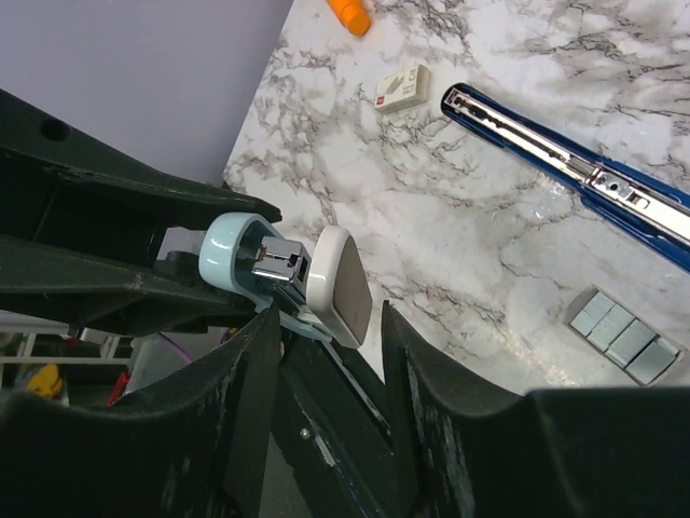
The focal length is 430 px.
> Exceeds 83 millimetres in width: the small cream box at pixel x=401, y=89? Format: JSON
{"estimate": false}
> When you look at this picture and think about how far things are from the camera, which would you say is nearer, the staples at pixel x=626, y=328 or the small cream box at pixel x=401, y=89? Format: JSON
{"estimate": "staples"}
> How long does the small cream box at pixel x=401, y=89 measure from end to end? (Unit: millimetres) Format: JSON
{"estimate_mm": 57}
